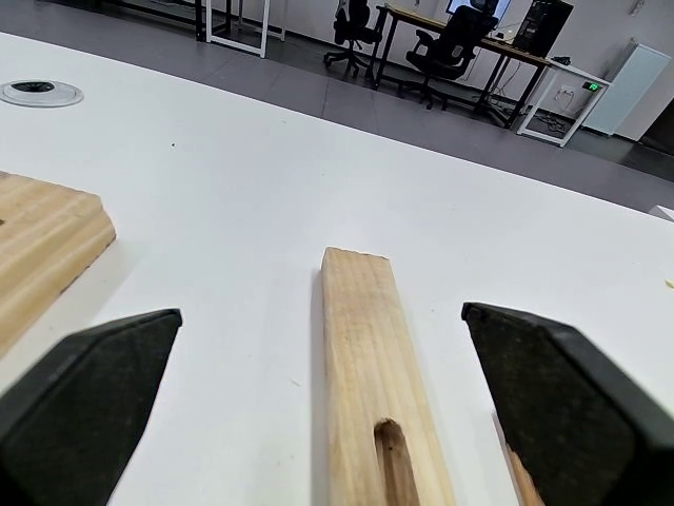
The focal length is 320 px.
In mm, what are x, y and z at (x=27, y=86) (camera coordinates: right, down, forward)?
(-256, -161, 262)

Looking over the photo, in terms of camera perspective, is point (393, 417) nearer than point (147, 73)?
Yes

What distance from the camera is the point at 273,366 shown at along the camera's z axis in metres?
0.140

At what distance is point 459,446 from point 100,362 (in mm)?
135

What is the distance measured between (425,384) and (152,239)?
0.163m

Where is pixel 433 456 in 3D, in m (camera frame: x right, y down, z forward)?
(0.034, 0.060, 0.108)

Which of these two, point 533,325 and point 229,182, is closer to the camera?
point 533,325

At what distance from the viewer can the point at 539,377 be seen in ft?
0.217

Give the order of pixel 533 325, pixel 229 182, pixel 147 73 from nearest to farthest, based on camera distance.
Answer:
pixel 533 325, pixel 229 182, pixel 147 73

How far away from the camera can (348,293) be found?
15.3 cm

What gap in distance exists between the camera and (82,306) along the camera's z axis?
0.140 meters

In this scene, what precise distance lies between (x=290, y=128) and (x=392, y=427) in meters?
0.297

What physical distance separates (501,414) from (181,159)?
0.834 ft

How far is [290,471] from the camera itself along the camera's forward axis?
0.114 meters

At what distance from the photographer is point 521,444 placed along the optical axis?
0.236 ft

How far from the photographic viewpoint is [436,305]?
195 millimetres

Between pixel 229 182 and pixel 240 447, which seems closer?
pixel 240 447

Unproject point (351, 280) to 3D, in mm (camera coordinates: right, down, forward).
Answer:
(9, 1, 160)

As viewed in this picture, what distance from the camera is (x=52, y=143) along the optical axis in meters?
0.220

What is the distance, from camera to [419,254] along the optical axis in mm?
229

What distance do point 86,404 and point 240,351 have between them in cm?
8.2

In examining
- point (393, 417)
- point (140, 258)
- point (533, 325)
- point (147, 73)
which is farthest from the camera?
point (147, 73)
